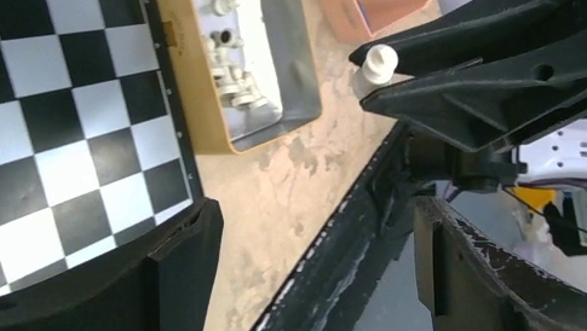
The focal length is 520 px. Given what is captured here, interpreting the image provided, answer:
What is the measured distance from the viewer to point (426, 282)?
0.447 feet

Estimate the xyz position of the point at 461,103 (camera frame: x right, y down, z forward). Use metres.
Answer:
(0.080, -0.030, 0.239)

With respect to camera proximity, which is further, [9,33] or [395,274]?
[395,274]

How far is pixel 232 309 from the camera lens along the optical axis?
0.448 metres

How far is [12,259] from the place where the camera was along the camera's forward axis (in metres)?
0.304

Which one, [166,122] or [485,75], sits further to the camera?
[166,122]

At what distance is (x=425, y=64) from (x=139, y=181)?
0.687 feet

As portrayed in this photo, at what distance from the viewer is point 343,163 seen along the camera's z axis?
0.567 m

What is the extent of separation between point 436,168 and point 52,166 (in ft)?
1.406

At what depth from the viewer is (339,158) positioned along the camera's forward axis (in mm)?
563

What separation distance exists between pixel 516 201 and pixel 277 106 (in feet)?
2.263

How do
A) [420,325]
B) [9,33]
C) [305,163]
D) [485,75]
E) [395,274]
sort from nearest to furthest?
1. [485,75]
2. [9,33]
3. [305,163]
4. [395,274]
5. [420,325]

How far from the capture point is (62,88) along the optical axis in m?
0.320

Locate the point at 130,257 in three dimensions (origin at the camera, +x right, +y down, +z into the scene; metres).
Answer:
(-0.030, 0.017, 0.101)

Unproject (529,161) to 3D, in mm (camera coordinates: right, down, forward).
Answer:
(255, -4, 539)

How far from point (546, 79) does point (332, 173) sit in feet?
1.125

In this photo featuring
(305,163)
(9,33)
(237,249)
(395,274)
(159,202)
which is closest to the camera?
(9,33)

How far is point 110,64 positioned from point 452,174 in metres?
0.399

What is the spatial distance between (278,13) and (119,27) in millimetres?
151

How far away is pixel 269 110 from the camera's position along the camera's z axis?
469mm

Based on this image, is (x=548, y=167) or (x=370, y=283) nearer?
(x=548, y=167)

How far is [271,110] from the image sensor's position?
0.471 meters

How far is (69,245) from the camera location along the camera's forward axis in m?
0.327
